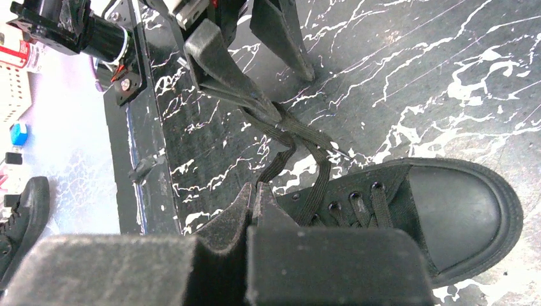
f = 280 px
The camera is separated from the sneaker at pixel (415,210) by 0.165 meters.
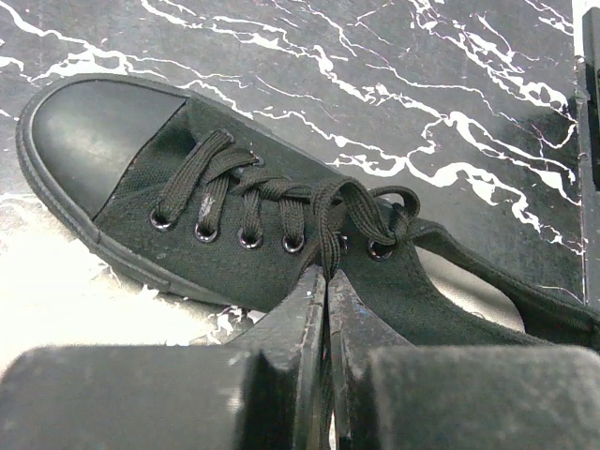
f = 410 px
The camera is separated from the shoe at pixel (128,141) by 0.157 meters.
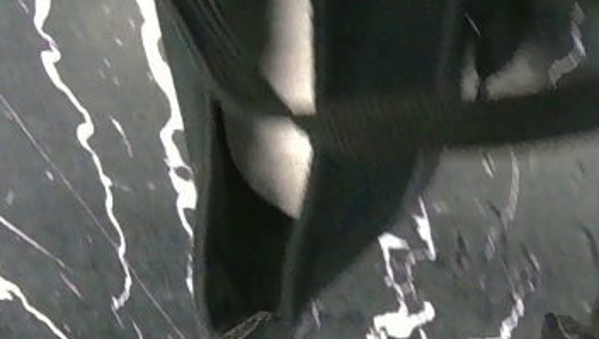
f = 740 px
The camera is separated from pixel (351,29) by 0.140 meters.
